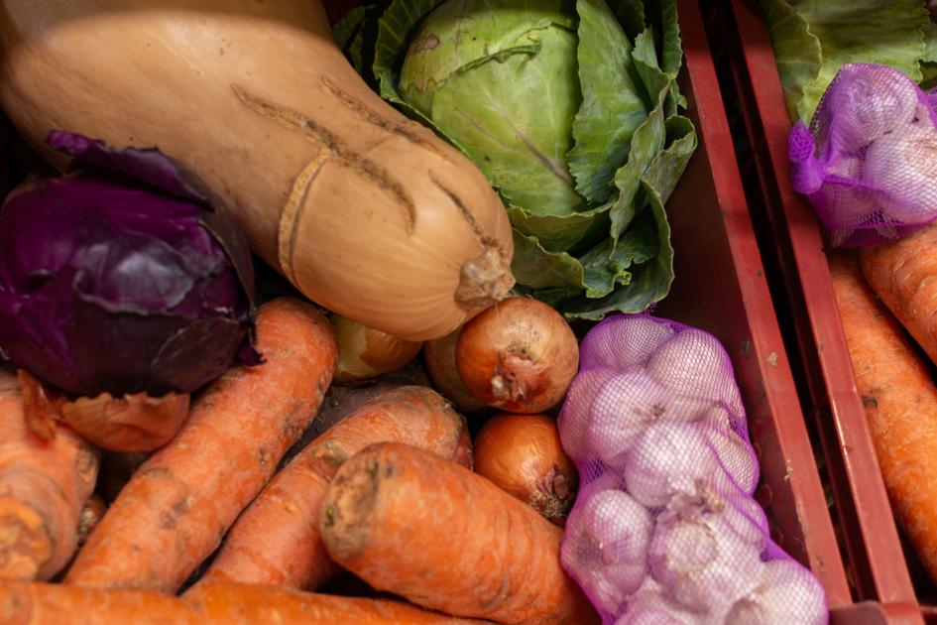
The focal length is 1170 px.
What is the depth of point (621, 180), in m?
0.695
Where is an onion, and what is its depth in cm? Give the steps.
Pixel: (104, 415)
Edges: (23, 405), (181, 427)
Apparent size = sqrt((181 - 23)^2 + (427 - 405)^2) = 160 px
Real size: about 8.0 cm
Depth = focal length * real size / apparent size = 1170 * 8.0 / 160 = 58.5 cm
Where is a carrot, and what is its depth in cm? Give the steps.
Pixel: (214, 459)
Edges: (109, 584), (327, 320)
Apparent size = sqrt((327 - 109)^2 + (584 - 320)^2) = 342 px
Real size: about 18.5 cm
Depth = focal length * real size / apparent size = 1170 * 18.5 / 342 = 63.3 cm
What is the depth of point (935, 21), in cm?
82.8
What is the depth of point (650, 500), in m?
0.626
